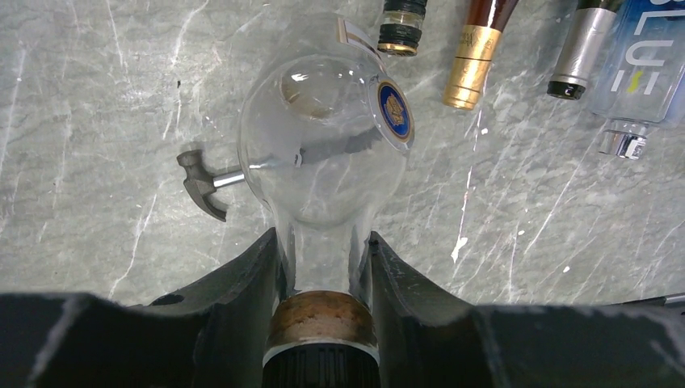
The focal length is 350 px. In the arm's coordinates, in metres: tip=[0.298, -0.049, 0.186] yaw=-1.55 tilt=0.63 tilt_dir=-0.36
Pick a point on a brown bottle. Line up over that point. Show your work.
Brown bottle: at (469, 76)
Going straight down, the gripper lands at: (283, 156)
Error right in the picture ≈ 0.143 m
Error up in the picture ≈ 0.070 m
Picture right, in the arm's axes = (cos(yaw), sin(yaw)) = (cos(-1.55), sin(-1.55)) = (0.021, -1.000)
Picture up, in the arm's axes = (-sin(yaw), cos(yaw)) = (1.000, 0.021)
Move = error right × picture right + error up × picture up = 0.143 × (0.021, -1.000) + 0.070 × (1.000, 0.021) = (0.073, -0.142) m
Target = tip + move = (0.298, -0.049) + (0.073, -0.142) = (0.371, -0.191) m
Distance to move = √(0.073² + (-0.142)²) = 0.160 m
Lined up to begin with (within 0.02 m)? 0.160 ≥ 0.02, so no
